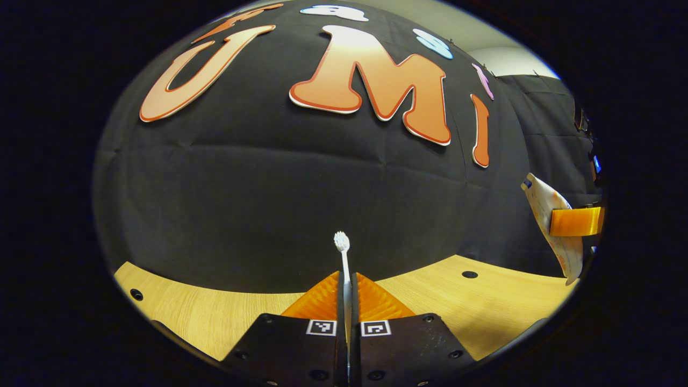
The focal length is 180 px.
**Estimate depth: the surface at x=254, y=134. Round it.**
~22 cm

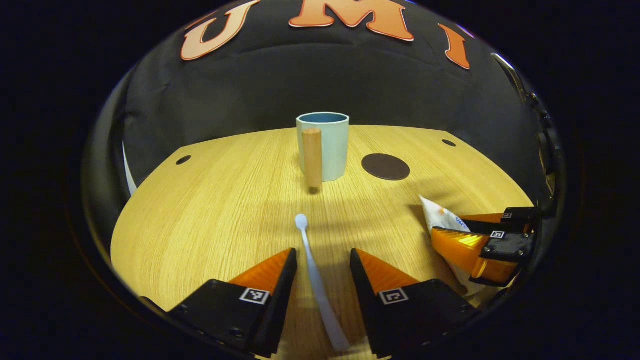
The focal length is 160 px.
**Estimate depth: the surface at x=247, y=98. Round it.**
~39 cm

